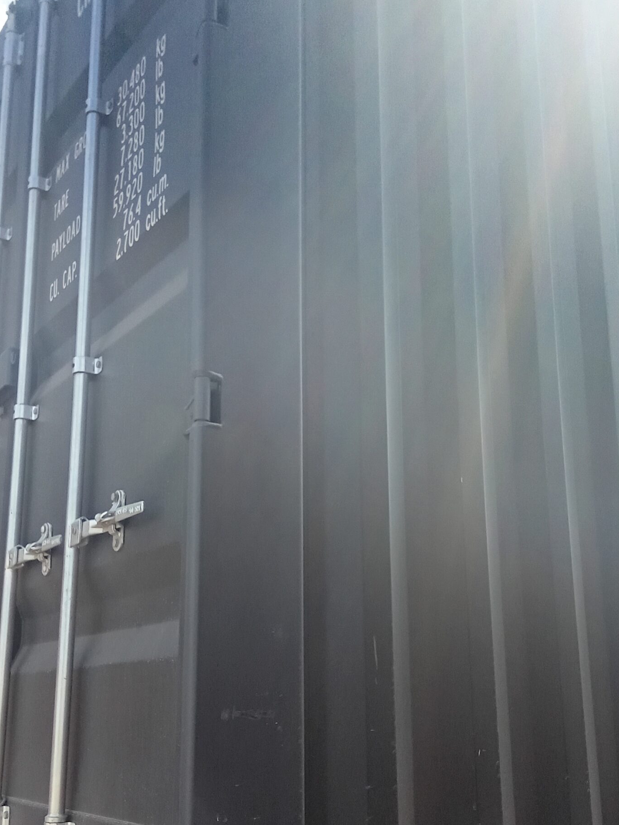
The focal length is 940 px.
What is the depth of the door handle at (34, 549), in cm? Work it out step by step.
Edge pixels: (6, 567), (61, 535)
Real size ≈ 15.7 cm
Size in pixels = √((61 - 6)² + (567 - 535)²) = 64 px
Depth = focal length · real size / size in pixels = 940 · 15.7 / 64 = 230.6 cm
